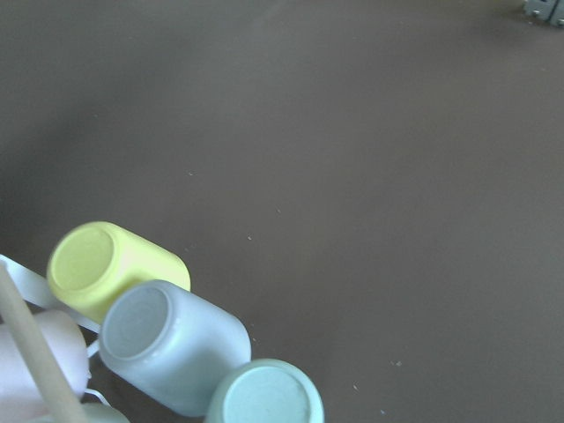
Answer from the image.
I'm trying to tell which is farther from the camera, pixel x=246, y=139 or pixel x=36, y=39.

pixel x=36, y=39

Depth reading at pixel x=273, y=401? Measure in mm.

208

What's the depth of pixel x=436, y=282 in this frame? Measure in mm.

379

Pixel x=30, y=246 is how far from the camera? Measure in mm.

475

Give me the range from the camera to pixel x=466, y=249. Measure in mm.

390

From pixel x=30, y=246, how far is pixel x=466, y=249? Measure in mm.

478

